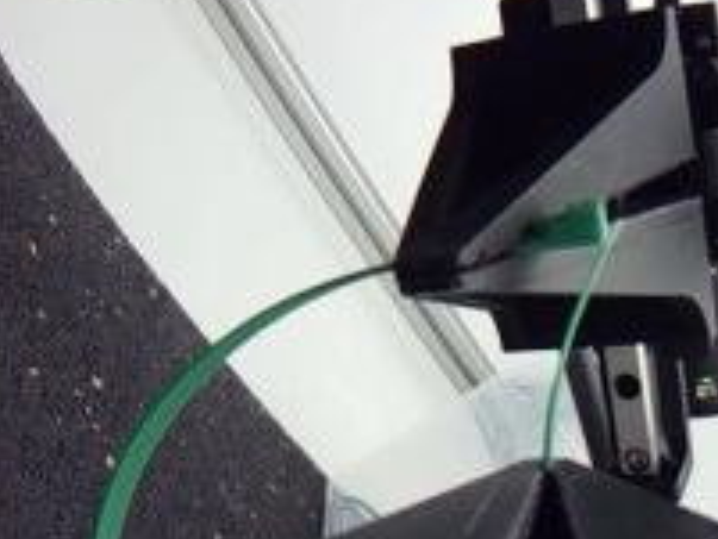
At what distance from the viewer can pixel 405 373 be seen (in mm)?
756

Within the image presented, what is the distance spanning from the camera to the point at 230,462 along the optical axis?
40.7 centimetres

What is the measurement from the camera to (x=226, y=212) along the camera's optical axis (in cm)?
57.4

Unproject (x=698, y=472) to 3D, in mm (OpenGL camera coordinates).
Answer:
(340, -213, -763)

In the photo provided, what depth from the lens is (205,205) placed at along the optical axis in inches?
21.43

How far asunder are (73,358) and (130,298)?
6.4cm

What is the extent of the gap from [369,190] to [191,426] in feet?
1.476

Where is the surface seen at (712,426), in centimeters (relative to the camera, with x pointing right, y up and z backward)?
(37.1, -17.1, -79.7)

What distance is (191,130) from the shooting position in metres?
0.574

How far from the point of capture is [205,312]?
0.481 meters

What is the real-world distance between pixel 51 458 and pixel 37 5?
10.96 inches

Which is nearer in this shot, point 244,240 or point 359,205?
point 244,240

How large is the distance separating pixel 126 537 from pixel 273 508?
0.122 metres

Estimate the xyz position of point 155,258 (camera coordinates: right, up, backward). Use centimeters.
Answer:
(-11.7, 0.6, -45.6)

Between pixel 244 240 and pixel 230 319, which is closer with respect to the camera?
pixel 230 319

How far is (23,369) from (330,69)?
0.523m

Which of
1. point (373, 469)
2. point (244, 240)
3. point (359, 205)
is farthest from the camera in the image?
point (359, 205)

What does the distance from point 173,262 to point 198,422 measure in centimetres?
11.4

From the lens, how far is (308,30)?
744mm

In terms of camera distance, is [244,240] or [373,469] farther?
[244,240]

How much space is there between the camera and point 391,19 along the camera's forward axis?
736mm

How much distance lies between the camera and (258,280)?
572 mm

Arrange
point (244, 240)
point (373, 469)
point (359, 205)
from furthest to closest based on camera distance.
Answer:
point (359, 205)
point (244, 240)
point (373, 469)
